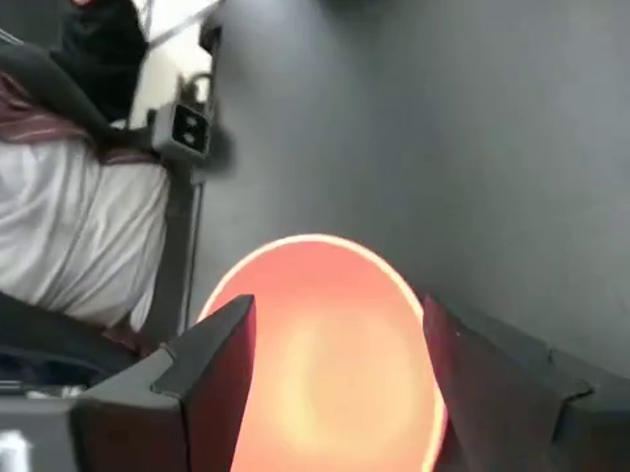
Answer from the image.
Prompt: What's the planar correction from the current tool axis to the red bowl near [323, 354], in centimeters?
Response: 0.4 centimeters to the right, 9.9 centimeters down

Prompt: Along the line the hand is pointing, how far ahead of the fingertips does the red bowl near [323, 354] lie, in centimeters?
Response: 11.9 centimeters

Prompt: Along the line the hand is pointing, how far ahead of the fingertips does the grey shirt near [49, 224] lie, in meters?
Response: 0.292 meters

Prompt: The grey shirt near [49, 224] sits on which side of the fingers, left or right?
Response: left

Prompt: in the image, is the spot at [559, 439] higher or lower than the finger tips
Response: lower

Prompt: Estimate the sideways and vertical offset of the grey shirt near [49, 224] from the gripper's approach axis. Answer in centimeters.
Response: 25.3 centimeters to the left, 7.6 centimeters down

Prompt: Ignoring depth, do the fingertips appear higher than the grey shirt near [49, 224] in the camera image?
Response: no

